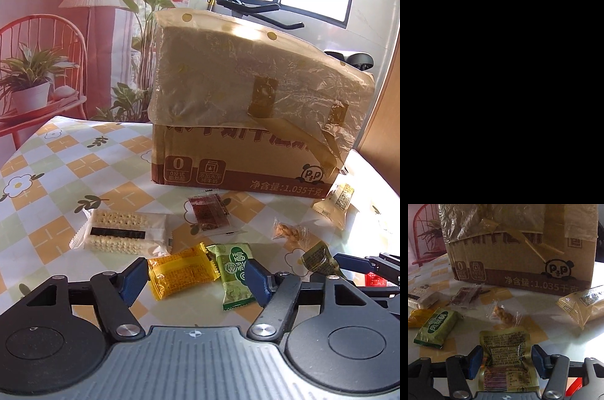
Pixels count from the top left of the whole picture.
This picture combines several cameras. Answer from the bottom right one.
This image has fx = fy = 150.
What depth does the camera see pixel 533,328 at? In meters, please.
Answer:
0.198 m from the camera.
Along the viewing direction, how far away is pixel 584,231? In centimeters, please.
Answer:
17.4 cm.
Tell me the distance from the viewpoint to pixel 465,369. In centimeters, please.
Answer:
I'd say 9.0 cm.
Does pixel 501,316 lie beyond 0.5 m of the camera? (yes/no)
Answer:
no
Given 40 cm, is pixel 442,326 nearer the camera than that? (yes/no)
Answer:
yes
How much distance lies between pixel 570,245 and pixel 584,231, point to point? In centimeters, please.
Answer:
It comes to 2.9 cm.
